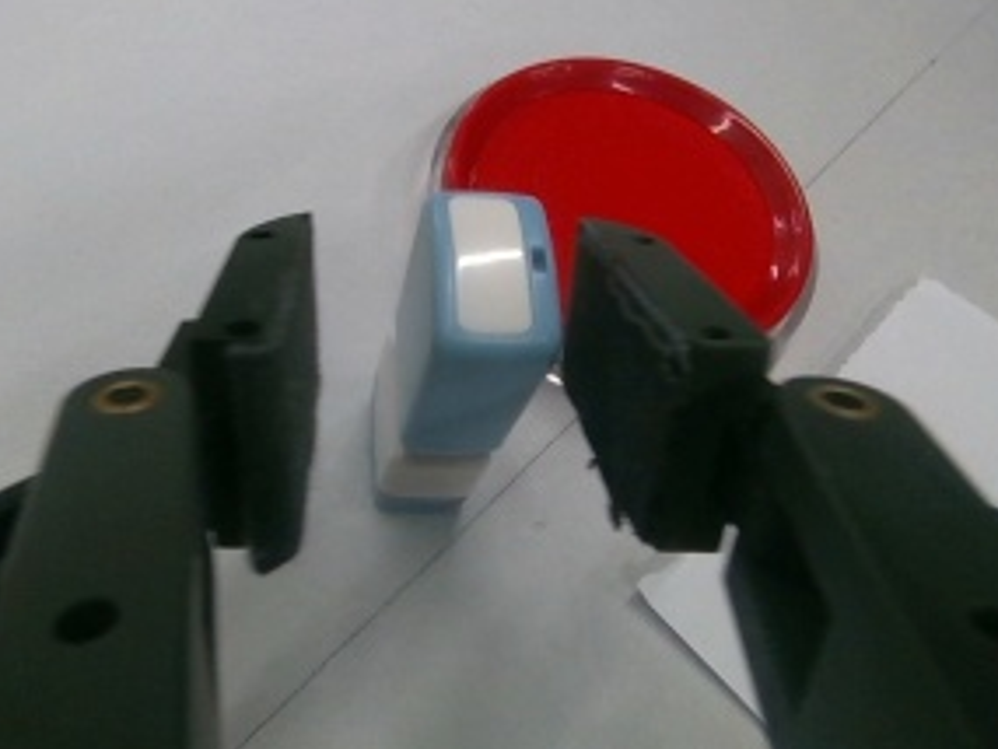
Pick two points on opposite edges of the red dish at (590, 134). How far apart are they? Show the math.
True size ≈ 7.6 cm
Edges: (442, 168), (808, 206)
Apparent size = √((808 − 442)² + (206 − 168)²) = 368 px
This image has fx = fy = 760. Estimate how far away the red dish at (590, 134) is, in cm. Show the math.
Depth = focal length × true size / apparent size = 760 × 7.6 / 368 = 15.7 cm
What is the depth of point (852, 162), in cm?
18.4
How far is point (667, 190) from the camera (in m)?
0.155
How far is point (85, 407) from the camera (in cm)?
6.8
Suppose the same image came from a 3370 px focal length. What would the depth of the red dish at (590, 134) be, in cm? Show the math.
Depth = focal length × true size / apparent size = 3370 × 7.6 / 368 = 69.6 cm
